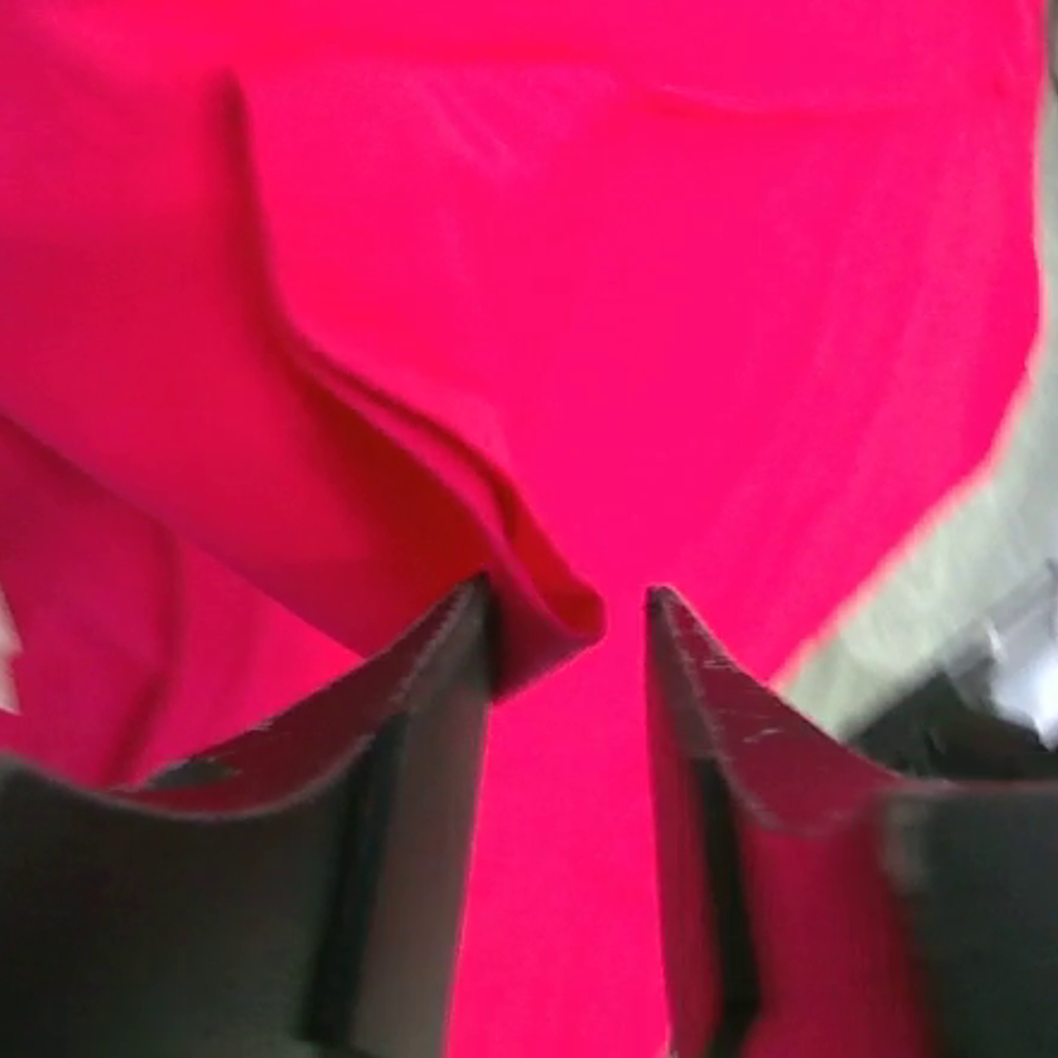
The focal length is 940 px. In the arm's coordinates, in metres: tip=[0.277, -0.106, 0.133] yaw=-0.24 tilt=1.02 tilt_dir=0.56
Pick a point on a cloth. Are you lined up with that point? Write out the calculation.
Cloth: at (408, 252)
Spot straight below the gripper: (538, 594)
Error right in the picture ≈ 0.053 m, after correcting for the viewing angle (in raw pixels, the point is left of the landing spot)
Error up in the picture ≈ 0.057 m
Picture right, in the arm's axes = (cos(yaw), sin(yaw)) = (cos(-0.24), sin(-0.24)) = (0.971, -0.238)
Picture up, in the arm's axes = (-sin(yaw), cos(yaw)) = (0.238, 0.971)
Move = error right × picture right + error up × picture up = 0.053 × (0.971, -0.238) + 0.057 × (0.238, 0.971) = (0.065, 0.043) m
Target = tip + move = (0.277, -0.106) + (0.065, 0.043) = (0.342, -0.063) m
Length of the move = √(0.065² + 0.043²) = 0.078 m
Lined up (within 0.02 m)? 0.078 ≥ 0.02, so no
